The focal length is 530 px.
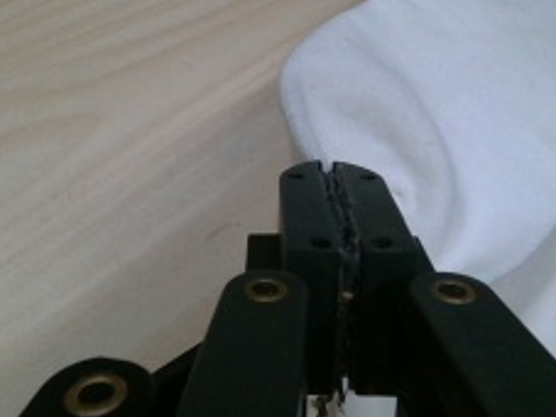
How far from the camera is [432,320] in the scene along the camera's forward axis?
0.064m

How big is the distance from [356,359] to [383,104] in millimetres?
65

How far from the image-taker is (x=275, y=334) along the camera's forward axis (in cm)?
6.3

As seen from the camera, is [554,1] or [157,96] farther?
[157,96]

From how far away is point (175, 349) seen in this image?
0.513 ft

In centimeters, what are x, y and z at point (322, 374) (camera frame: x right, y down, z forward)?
(0.6, 2.4, 7.7)

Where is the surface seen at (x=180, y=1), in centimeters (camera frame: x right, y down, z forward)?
(-4.0, -8.5, 21.3)

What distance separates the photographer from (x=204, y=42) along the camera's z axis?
0.675 feet

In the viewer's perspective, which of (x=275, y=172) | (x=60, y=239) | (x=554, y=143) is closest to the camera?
(x=554, y=143)

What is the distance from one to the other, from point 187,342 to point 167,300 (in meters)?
0.014

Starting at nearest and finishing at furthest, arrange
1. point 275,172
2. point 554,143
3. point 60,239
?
point 554,143
point 60,239
point 275,172

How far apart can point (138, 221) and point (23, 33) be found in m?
0.088

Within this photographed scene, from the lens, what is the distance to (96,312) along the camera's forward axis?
0.157 metres

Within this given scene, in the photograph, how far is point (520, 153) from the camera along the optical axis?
5.58 inches

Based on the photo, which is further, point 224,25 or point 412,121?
point 224,25

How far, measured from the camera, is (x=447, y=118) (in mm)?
137

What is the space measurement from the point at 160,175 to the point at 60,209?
0.109 ft

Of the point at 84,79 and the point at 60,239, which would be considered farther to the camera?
the point at 84,79

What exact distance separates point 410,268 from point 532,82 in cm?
10.4

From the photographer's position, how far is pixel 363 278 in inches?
3.01

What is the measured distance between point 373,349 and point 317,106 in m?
0.058

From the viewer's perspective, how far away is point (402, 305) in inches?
2.84

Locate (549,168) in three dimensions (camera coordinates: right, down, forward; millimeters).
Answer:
(73, -11, 141)
